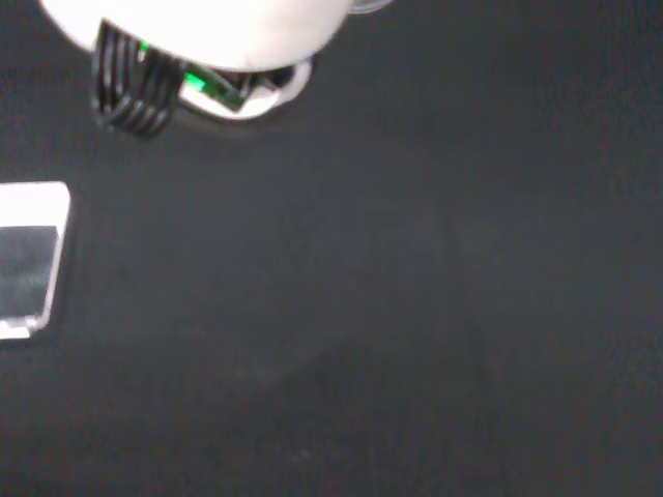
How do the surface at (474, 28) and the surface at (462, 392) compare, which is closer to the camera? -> the surface at (462, 392)
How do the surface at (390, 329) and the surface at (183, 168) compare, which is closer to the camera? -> the surface at (390, 329)
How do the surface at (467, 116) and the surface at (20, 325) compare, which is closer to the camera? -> the surface at (20, 325)
